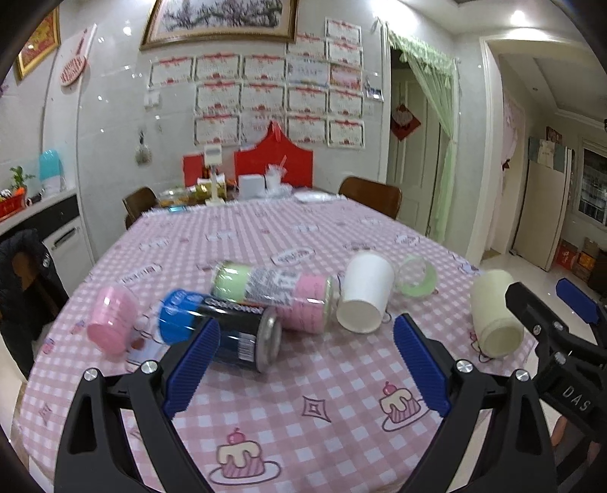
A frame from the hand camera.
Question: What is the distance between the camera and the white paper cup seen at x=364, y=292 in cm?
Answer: 24.7 cm.

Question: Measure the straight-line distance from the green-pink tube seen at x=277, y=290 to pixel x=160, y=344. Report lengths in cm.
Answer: 15.6 cm.

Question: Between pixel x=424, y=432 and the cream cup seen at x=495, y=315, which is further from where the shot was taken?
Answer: The cream cup seen at x=495, y=315.

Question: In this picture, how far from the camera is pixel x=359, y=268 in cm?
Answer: 28.3 cm.

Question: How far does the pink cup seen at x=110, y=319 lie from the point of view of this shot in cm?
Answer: 17.9 cm.

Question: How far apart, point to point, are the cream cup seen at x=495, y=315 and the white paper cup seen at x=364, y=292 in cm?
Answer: 16.1 cm.

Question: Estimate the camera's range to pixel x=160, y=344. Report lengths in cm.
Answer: 21.9 cm.

